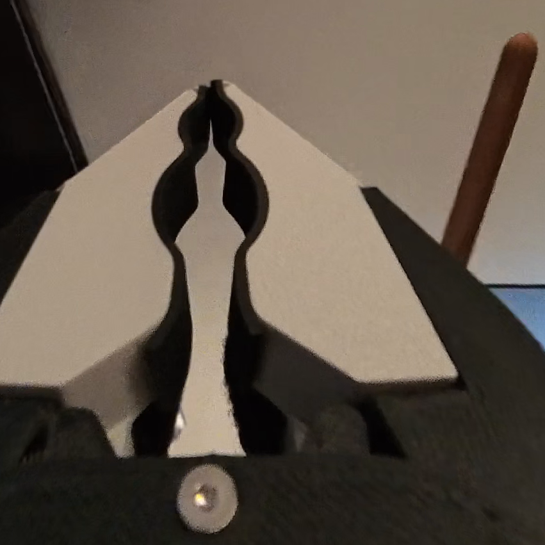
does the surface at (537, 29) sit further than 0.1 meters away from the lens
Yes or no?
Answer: Yes
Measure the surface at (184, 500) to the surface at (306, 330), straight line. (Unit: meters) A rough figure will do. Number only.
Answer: 0.03
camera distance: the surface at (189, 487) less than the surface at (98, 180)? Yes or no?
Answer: Yes
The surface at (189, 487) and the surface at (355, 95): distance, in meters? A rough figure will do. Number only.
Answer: 0.17
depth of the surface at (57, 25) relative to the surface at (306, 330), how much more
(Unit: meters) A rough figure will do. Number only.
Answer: 0.06
